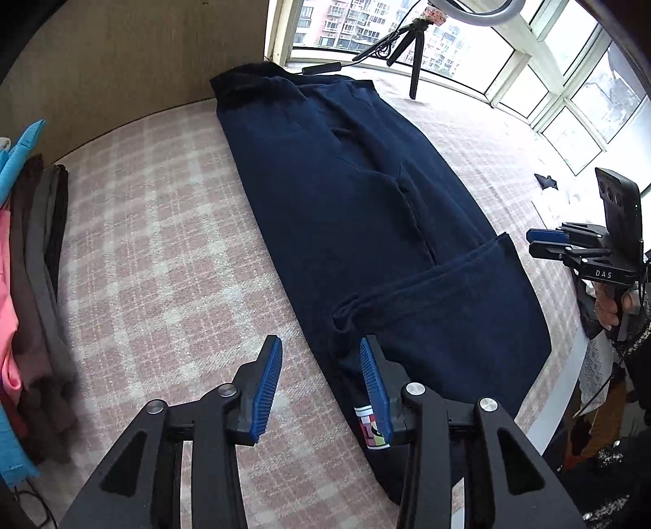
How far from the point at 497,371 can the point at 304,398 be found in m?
0.191

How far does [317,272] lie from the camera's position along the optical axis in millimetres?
192

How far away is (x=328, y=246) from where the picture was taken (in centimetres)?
20.1

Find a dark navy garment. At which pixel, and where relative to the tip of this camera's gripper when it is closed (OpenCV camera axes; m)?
[346,195], offset (0.024, -0.108, 0.092)

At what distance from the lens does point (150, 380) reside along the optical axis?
0.136 metres

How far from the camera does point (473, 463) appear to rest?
0.176 ft

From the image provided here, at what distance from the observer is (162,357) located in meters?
0.145

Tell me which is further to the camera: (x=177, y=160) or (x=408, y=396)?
(x=177, y=160)

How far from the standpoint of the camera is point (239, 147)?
228 millimetres

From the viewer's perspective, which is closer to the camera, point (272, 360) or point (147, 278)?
point (272, 360)

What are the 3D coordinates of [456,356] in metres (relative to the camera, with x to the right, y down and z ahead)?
(0.118, 0.071, 0.187)

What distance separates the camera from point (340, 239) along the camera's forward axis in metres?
0.205

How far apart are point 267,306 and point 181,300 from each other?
6.6 centimetres

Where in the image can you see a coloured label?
[372, 427]

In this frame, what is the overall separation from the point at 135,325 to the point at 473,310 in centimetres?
29.5

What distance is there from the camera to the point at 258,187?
0.701 feet

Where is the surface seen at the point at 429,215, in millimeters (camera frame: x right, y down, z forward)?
(114, -63, 242)

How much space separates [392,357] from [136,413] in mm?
198

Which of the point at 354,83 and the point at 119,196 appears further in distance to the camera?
the point at 354,83
